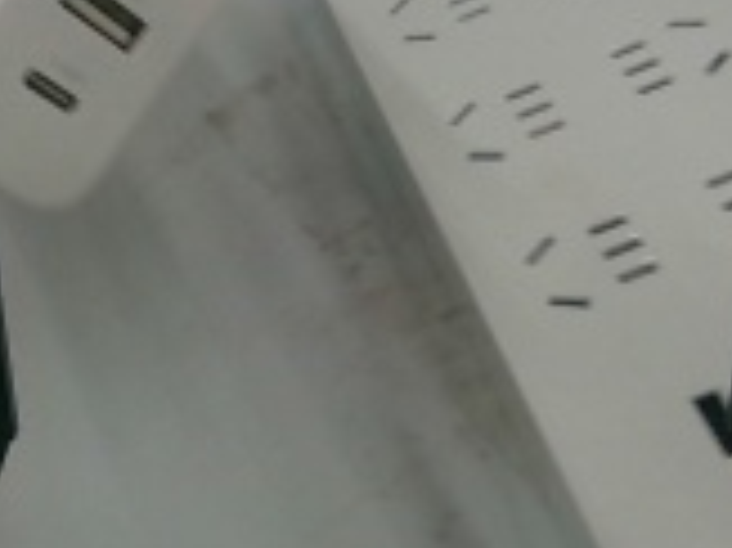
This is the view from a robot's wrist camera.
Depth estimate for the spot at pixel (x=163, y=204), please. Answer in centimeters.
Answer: Around 26.7 centimeters
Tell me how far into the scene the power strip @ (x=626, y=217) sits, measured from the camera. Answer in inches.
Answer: Around 7.8 inches
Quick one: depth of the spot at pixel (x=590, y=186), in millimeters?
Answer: Around 205 millimeters
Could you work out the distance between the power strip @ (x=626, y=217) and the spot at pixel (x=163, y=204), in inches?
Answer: Around 5.0 inches
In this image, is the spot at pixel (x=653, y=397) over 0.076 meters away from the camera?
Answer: Yes
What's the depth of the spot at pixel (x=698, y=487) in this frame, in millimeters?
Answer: Around 164 millimeters
